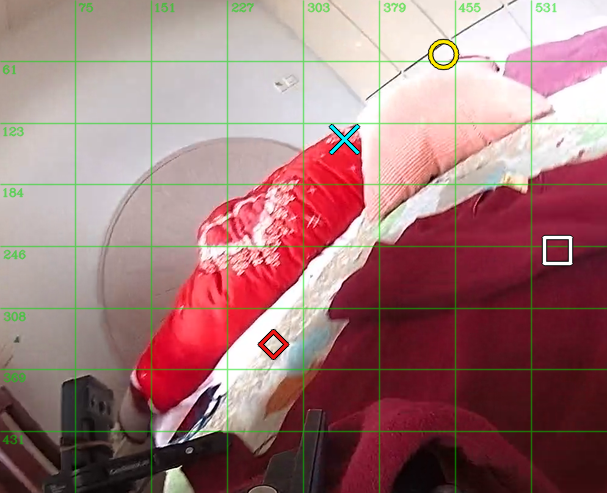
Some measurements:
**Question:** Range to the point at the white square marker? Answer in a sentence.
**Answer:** Looking through the camera, the point at the white square marker is about 0.2 m away.

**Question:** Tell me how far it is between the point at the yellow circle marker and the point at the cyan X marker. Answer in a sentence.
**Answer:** The vector from the point at the yellow circle marker to the point at the cyan X marker has a length of 1.5 m.

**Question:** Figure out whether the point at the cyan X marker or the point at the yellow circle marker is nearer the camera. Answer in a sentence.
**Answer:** Measured from the camera, the closer of the point at the yellow circle marker and the point at the cyan X marker is the point at the cyan X marker.

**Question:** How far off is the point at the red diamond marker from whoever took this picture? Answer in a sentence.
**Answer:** The point at the red diamond marker appears at a camera distance of 0.6 m.

